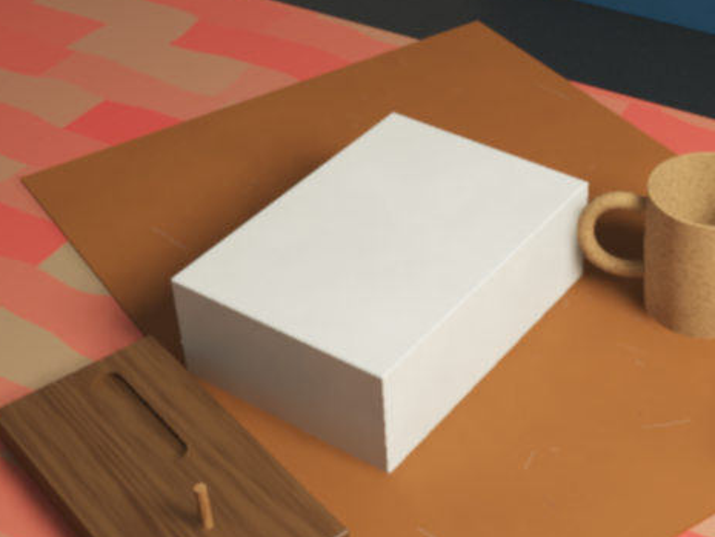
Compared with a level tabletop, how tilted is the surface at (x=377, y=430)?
About 90°.
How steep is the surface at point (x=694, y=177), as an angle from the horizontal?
About 89°.
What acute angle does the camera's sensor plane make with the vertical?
About 38°.
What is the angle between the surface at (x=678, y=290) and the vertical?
About 4°.
